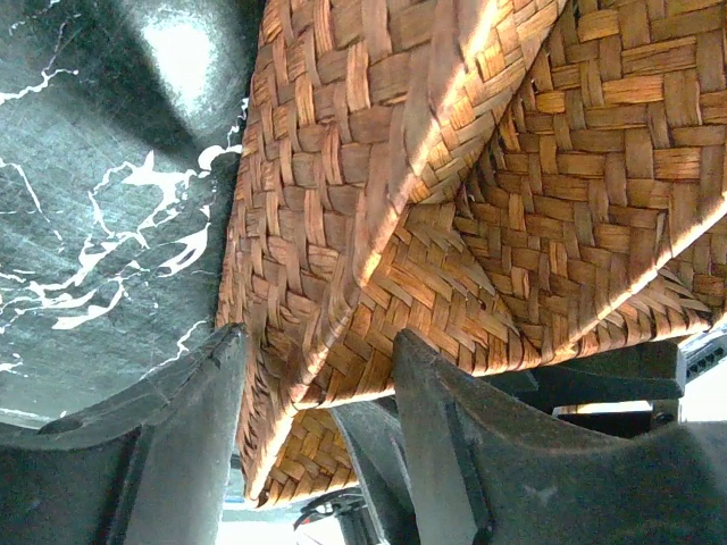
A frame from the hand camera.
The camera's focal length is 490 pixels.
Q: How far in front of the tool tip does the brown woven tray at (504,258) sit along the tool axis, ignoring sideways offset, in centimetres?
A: 4.1
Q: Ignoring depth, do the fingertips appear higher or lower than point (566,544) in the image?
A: higher
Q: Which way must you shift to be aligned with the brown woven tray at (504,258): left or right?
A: right
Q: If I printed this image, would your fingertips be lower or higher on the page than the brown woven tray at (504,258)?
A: lower
